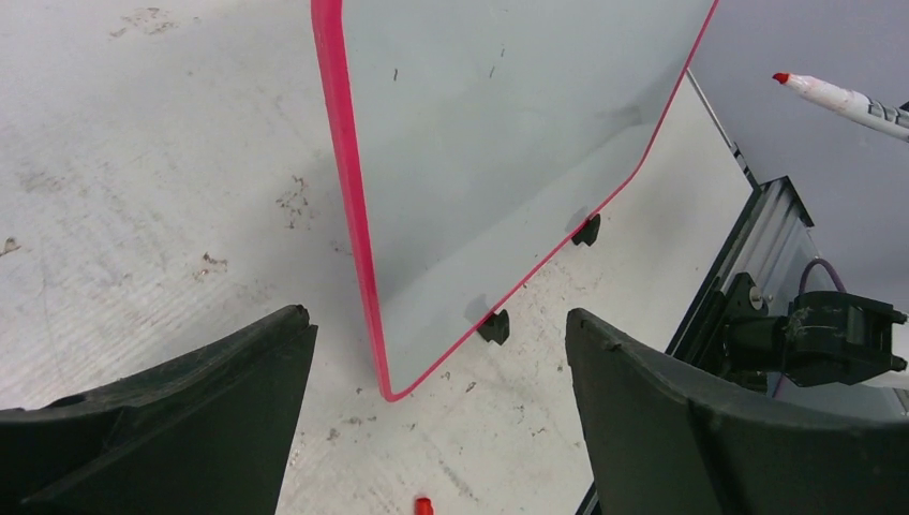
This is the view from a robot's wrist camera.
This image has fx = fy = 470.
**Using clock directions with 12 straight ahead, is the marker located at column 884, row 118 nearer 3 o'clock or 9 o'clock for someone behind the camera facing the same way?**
3 o'clock

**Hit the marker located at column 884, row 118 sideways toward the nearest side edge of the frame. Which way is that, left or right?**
right

